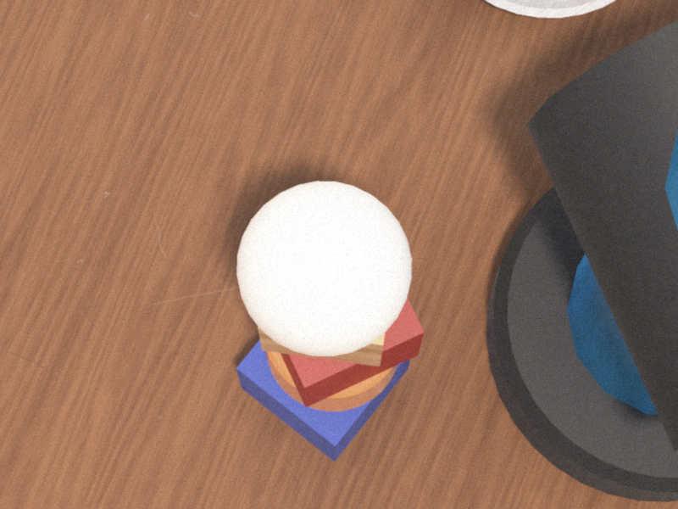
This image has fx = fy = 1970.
Can you estimate how far the ball seen at [324, 268] is from pixel [236, 223]? Use meters.
=> 0.187 metres
Depth reading at pixel [636, 27]? Use meters.
=> 0.661 metres
Is pixel [547, 311] nearer than 1.2 metres to the camera or not? Yes or no?
=> Yes
Please tell me the depth of the ball seen at [324, 268] as seen from the camera. Use meters.
=> 0.461 metres
